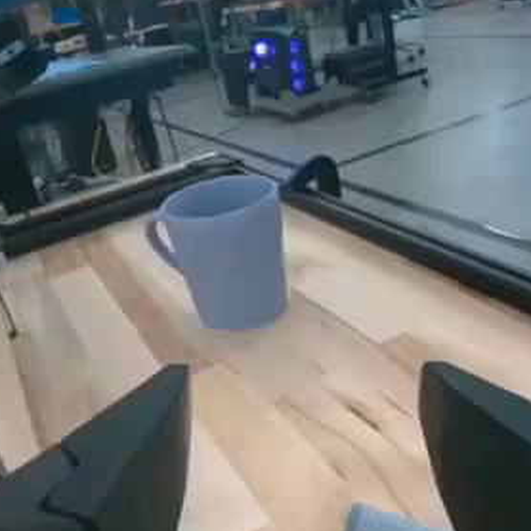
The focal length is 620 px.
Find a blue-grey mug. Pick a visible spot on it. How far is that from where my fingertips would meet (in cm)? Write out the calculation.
Where the fingertips would meet: pixel (305, 383), depth ~ 10.9 cm
Blue-grey mug: pixel (212, 233), depth ~ 43.6 cm
Ahead = object depth - fingertip depth = 43.6 - 10.9 = 32.7 cm
Right of the fingertips ~ -3.3 cm
Down from the fingertips ~ -4.9 cm
Straight-line distance = sqrt(ahead**2 + right**2 + down**2) = sqrt(32.7**2 + (-3.3)**2 + (-4.9)**2) = 33.2 cm
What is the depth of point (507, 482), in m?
0.08
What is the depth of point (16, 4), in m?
0.98
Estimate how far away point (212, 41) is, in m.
5.19
